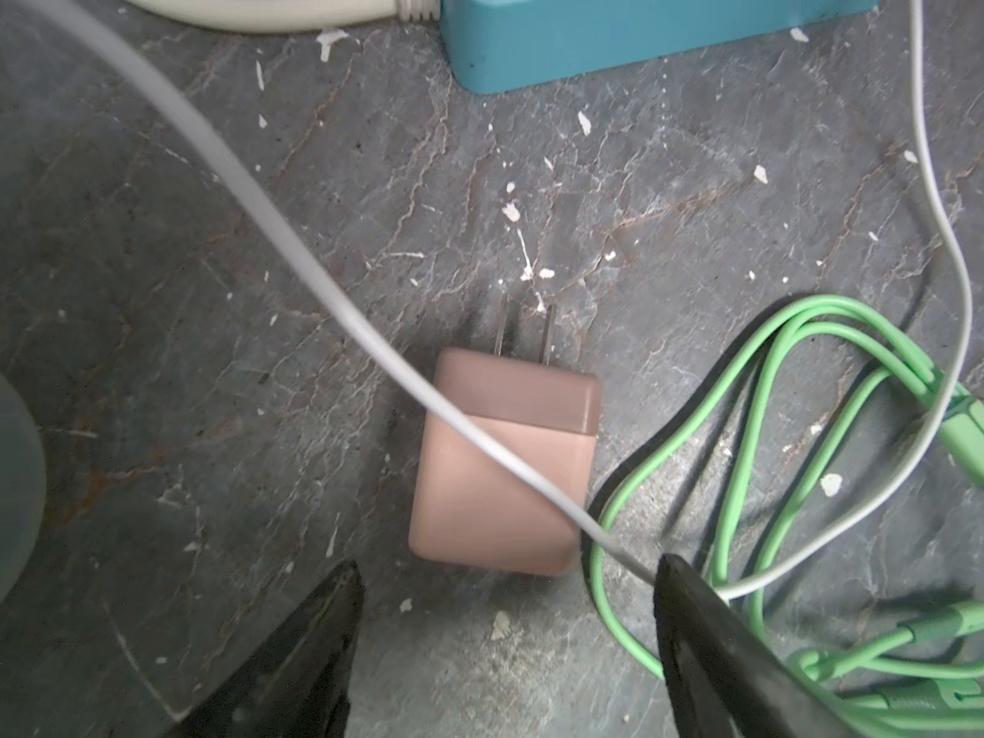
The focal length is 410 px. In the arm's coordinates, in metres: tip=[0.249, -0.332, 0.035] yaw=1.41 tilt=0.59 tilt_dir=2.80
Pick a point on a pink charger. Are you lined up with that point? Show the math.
Pink charger: pixel (495, 485)
Spot straight below the gripper: (510, 585)
Error right in the picture ≈ -0.004 m
Error up in the picture ≈ 0.022 m
Picture right, in the arm's axes = (cos(yaw), sin(yaw)) = (cos(1.41), sin(1.41)) = (0.160, 0.987)
Picture up, in the arm's axes = (-sin(yaw), cos(yaw)) = (-0.987, 0.160)
Move = error right × picture right + error up × picture up = -0.004 × (0.160, 0.987) + 0.022 × (-0.987, 0.160) = (-0.022, 0.000) m
Target = tip + move = (0.249, -0.332) + (-0.022, 0.000) = (0.227, -0.332) m
Distance to move = √((-0.022)² + 0.000²) = 0.022 m
Lined up (within 0.02 m)? 0.022 ≥ 0.02, so no
